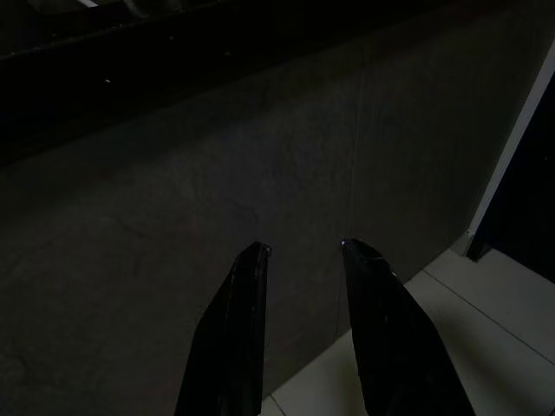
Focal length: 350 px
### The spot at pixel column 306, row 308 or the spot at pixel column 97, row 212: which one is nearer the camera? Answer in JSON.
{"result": "spot at pixel column 97, row 212"}

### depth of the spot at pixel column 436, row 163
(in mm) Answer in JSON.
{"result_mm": 621}

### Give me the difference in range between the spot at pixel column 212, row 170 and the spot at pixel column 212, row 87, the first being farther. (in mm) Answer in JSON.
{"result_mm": 43}

